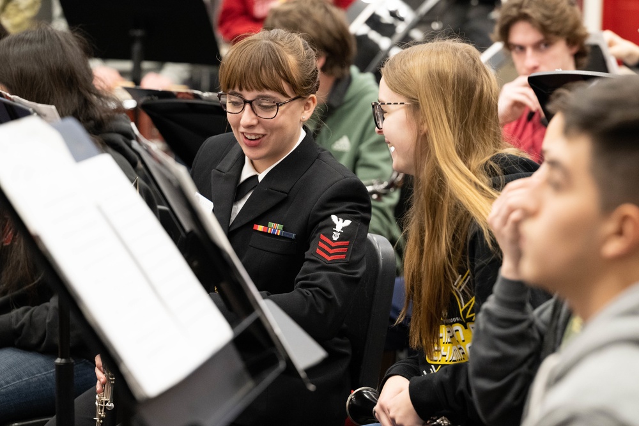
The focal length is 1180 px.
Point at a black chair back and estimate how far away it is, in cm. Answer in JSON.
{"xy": [371, 313], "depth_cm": 201.9}
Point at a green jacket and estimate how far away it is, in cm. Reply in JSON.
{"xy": [360, 144], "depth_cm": 292.3}
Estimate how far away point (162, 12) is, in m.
3.35
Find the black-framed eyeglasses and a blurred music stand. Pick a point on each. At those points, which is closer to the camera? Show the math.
Black-framed eyeglasses: pixel (255, 105), depth ≈ 202.1 cm
Blurred music stand: pixel (186, 123), depth ≈ 249.8 cm
Compare the depths: 202.1 < 249.8
Closer to the camera: black-framed eyeglasses
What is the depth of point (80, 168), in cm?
148.0
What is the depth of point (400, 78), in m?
1.91
